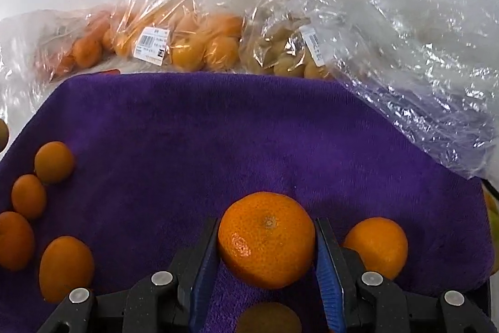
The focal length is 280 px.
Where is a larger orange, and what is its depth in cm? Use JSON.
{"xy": [265, 231], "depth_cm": 10.2}
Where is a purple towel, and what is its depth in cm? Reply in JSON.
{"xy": [166, 148], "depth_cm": 19.3}
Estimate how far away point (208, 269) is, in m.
0.089
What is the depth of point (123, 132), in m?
0.207
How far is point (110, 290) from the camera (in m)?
0.130
